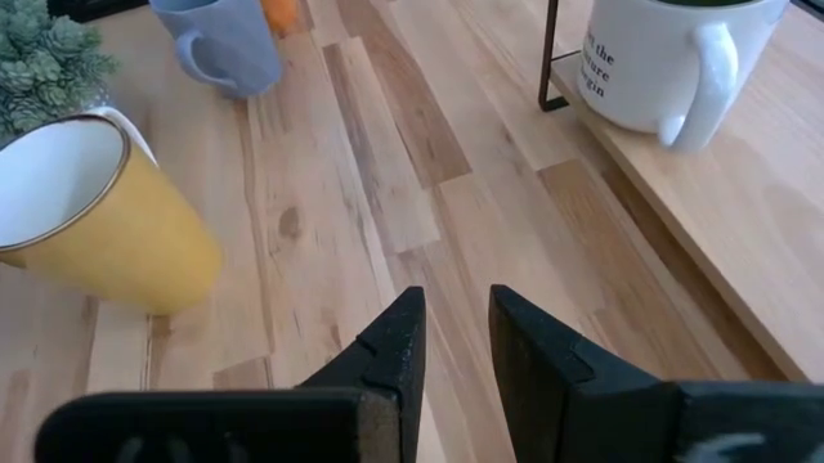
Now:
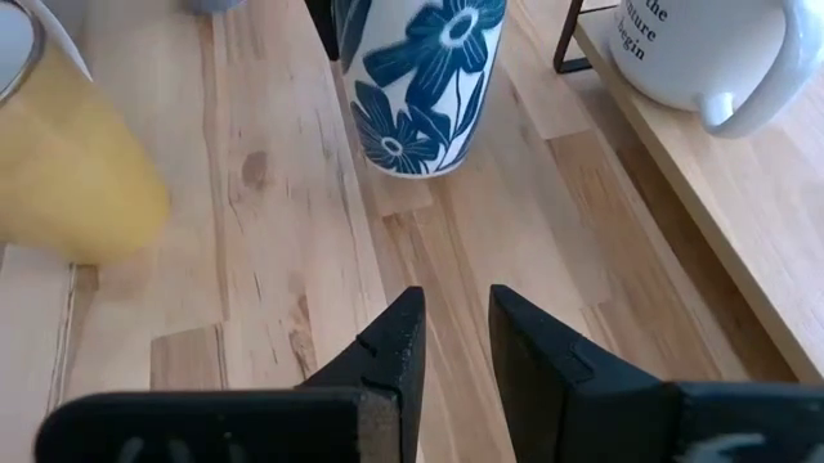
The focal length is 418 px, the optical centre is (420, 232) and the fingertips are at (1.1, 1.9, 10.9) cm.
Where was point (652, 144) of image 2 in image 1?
[626, 166]
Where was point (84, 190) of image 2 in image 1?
[158, 255]
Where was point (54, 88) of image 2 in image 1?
[137, 181]
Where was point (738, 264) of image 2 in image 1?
[709, 265]
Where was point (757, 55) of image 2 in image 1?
[693, 83]
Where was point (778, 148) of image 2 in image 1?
[739, 156]
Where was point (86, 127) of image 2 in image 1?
[159, 208]
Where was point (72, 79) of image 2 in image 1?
[149, 171]
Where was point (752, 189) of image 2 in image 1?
[716, 195]
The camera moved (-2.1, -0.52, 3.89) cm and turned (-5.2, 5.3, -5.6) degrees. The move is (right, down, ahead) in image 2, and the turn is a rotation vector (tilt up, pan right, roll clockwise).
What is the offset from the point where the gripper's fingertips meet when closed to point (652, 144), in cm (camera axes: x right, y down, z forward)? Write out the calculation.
Same point in image 1: (626, 166)
Lens distortion: small
Without the rotation = (626, 166) rotated by (5.2, -5.3, 5.6) degrees = (590, 148)
Parallax in x = 590 − 652 = -62 px
Pixels from centre = 590 − 420 = 170 px
Depth = (focal length × move right − pixels from centre × move ahead) ÷ parallax = (418 × (-2.1) − 170 × 3.89) ÷ (-62) = (-877.8 − 661.3) ÷ (-62) = -1539.1 ÷ (-62) = 24.8 cm
Right of the camera = (x − centre x) × depth ÷ focal length = (652 − 420) × 24.8 ÷ 418 = 13.8 cm
Down from the camera = (y − centre y) × depth ÷ focal length = (144 − 232) × 24.8 ÷ 418 = -5.2 cm
From the fingertips = (right, down, depth) − fingertips = (13.8, -5.2, 24.8) − (1.1, 1.9, 10.9) = (12.7, -7.1, 13.9) cm
Between the fingers? no
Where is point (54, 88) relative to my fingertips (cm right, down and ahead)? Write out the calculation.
Same point in image 1: (137, 181)
Lens distortion: small
Without the rotation = (137, 181) rotated by (5.2, -5.3, 5.6) degrees = (79, 105)
Parallax in x = 79 − 54 = 25 px
Pixels from centre = 79 − 420 = -341 px
Depth = (focal length × move right − pixels from centre × move ahead) ÷ parallax = (418 × (-2.1) − (-341) × 3.89) ÷ 25 = (-877.8 − (-1326.49)) ÷ 25 = 448.69 ÷ 25 = 17.9 cm
Right of the camera ≈ -15.9 cm
Down from the camera ≈ -6.2 cm
From the fingertips = (right, down, depth) − fingertips = (-15.9, -6.2, 17.9) − (1.1, 1.9, 10.9) = (-17.0, -8.1, 7.0) cm
Between the fingers? no
